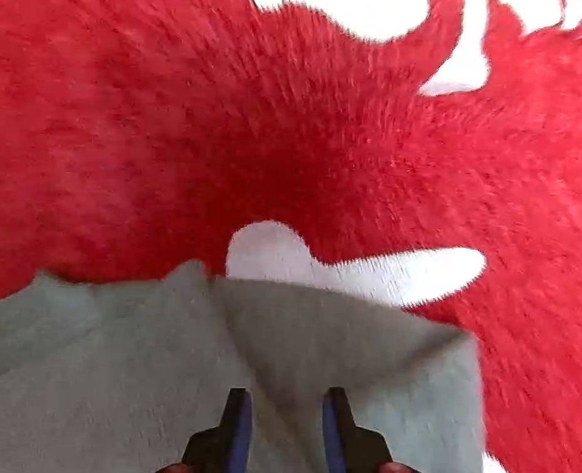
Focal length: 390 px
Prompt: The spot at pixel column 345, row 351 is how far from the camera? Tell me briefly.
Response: I'd say 137 mm.

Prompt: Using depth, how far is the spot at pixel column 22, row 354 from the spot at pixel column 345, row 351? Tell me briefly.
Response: Looks like 168 mm.

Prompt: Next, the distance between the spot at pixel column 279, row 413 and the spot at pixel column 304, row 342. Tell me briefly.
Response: It's about 29 mm.

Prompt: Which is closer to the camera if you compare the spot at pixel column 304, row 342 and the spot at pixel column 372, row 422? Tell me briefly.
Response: The closer one is the spot at pixel column 372, row 422.

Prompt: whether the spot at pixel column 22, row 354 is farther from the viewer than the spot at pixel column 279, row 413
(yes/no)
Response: yes

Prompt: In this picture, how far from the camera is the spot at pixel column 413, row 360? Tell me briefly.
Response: The camera is 130 mm from the spot at pixel column 413, row 360.

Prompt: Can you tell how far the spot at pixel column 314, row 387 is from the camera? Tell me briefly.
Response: I'd say 134 mm.

